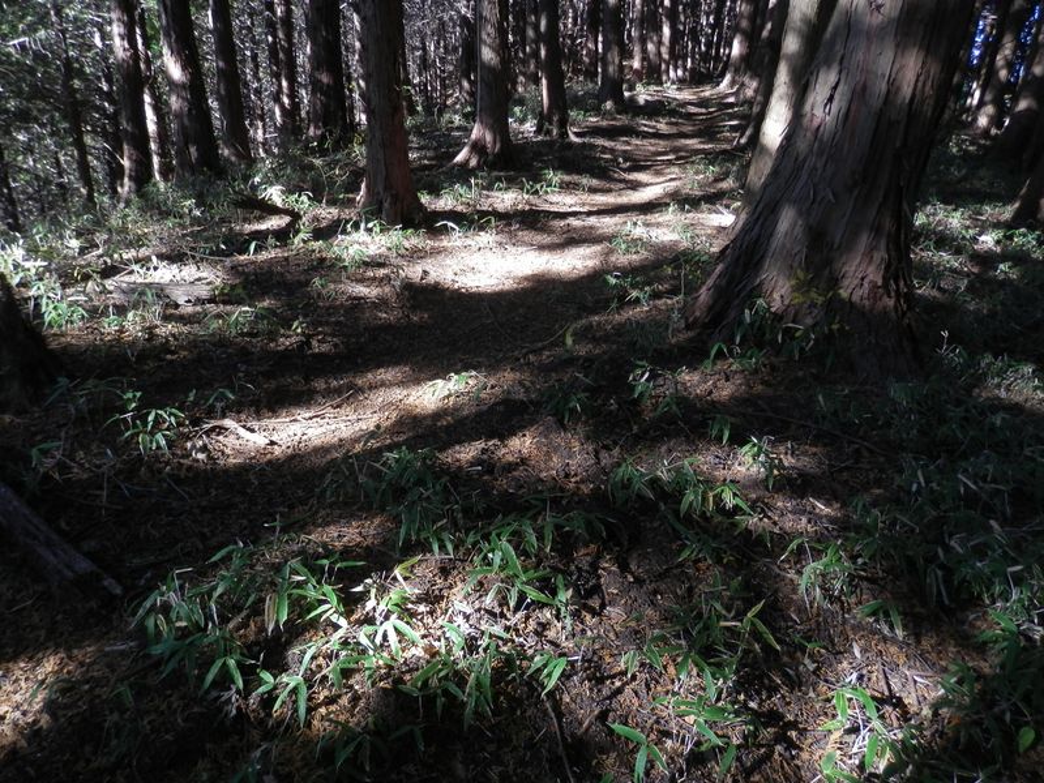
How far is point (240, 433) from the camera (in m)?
3.073
